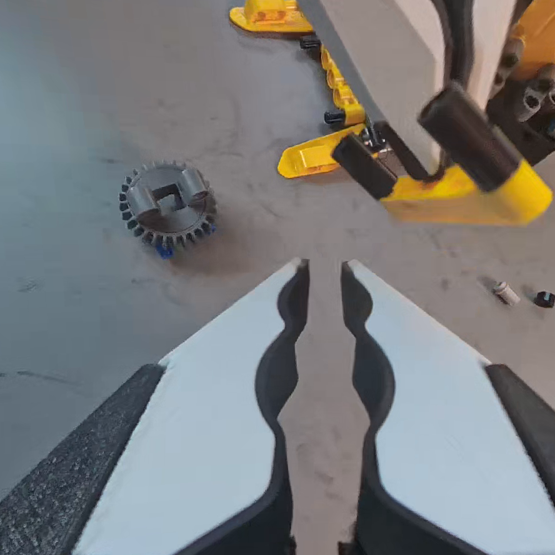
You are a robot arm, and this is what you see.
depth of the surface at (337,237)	7.4 in
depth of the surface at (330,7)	3.3 in
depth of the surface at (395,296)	4.5 in
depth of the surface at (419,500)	2.6 in
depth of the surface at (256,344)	4.0 in
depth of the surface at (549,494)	2.6 in
